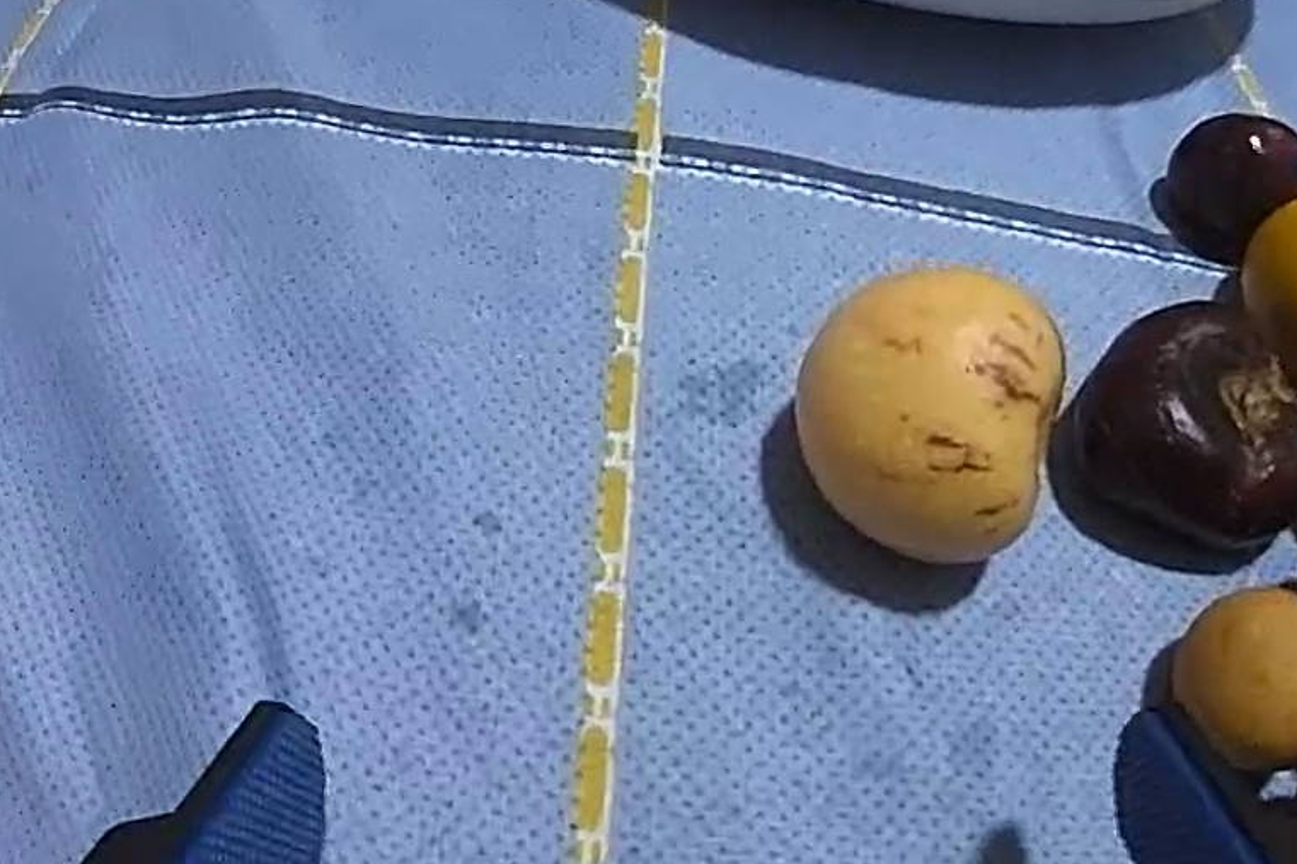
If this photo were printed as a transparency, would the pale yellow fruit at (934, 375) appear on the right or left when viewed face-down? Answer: left
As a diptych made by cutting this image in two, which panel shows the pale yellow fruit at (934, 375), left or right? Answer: right
